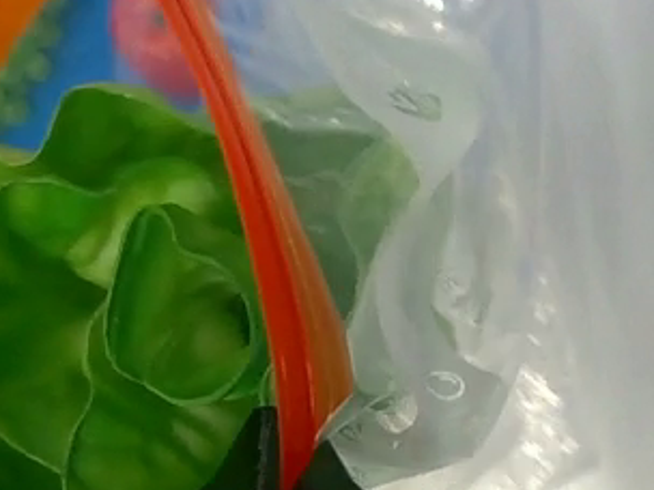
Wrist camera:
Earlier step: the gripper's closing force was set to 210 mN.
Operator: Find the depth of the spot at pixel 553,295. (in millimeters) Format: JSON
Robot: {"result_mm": 400}
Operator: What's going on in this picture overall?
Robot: This is a close-up of clear, shiny plastic with an orange-red strip running down the middle. On the left are big ruffled green leaves that look like lettuce, with some blue, red and orange above them. Dark tips, probably the gripper's, show at the bottom around the lower end of the strip.
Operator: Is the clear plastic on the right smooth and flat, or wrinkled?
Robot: It's wrinkled, with wavy folds and shiny highlights.
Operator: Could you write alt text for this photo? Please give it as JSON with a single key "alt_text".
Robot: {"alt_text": "Close-up of clear plastic with an orange-red strip running down it, beside a bright green leafy lettuce picture."}
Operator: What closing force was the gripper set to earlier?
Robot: The gripper's closing force was set to 210 mN.
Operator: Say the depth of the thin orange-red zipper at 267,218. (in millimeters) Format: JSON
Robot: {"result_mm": 130}
